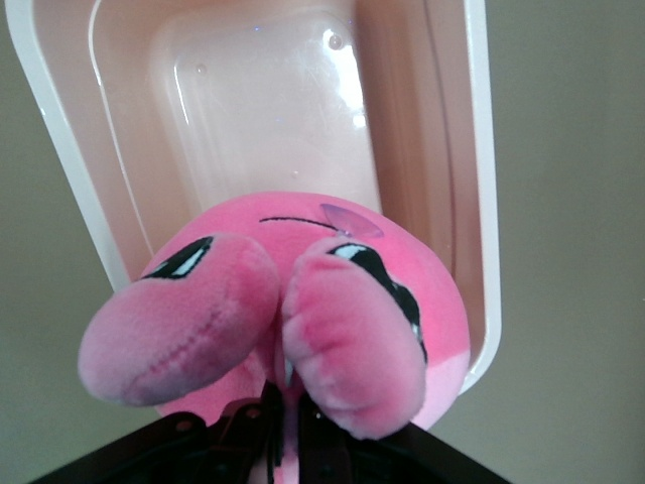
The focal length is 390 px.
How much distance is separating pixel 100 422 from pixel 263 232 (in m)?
0.395

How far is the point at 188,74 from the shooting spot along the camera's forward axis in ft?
1.054

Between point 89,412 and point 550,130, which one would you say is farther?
point 89,412

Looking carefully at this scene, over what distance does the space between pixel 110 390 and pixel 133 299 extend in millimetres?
23

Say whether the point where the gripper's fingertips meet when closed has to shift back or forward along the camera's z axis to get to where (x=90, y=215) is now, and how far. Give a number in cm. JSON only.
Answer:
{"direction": "forward", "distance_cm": 5.9}

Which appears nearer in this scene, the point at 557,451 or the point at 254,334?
the point at 254,334

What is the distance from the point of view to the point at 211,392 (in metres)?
0.141

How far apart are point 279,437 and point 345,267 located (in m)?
0.062

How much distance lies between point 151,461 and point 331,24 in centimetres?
32.9

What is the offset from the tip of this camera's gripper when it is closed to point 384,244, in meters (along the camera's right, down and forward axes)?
(0.036, -0.059, 0.004)

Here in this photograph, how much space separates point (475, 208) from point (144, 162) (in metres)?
0.234

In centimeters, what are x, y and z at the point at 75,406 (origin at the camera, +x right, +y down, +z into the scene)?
(-26.3, 17.2, 40.6)

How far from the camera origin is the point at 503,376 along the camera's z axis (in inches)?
18.13

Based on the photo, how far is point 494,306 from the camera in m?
0.269

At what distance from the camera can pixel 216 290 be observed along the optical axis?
4.22 inches

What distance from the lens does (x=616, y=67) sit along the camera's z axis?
35.9cm

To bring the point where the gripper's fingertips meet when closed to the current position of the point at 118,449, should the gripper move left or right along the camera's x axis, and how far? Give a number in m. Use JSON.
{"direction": "left", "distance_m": 0.043}

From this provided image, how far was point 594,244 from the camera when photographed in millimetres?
417

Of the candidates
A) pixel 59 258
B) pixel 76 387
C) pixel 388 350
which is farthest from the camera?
pixel 76 387

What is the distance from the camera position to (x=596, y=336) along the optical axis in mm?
458

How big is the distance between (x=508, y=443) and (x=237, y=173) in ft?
1.546

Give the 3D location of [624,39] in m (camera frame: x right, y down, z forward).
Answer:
(0.271, -0.185, 0.352)

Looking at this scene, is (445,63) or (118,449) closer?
(118,449)

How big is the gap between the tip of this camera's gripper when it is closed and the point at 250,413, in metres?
0.049

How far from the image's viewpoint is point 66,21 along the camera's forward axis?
0.216 meters

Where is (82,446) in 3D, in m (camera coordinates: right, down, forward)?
(-0.266, 0.222, 0.424)

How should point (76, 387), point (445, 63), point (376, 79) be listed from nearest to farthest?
point (445, 63) → point (376, 79) → point (76, 387)
